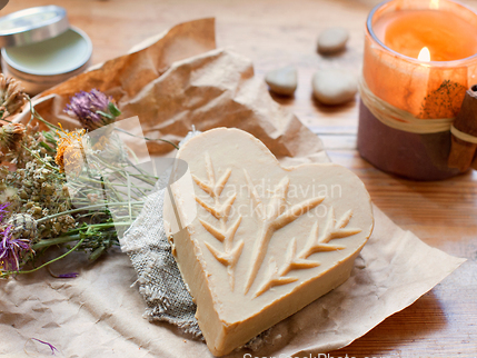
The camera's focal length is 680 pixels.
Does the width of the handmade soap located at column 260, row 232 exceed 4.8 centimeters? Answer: yep
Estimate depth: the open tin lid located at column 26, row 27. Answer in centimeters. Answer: 35.8
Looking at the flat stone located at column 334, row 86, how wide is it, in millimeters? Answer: 24
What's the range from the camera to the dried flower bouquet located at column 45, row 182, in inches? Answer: 11.2
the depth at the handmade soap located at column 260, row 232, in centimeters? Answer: 26.9
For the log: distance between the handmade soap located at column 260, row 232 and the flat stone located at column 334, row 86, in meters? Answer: 0.133
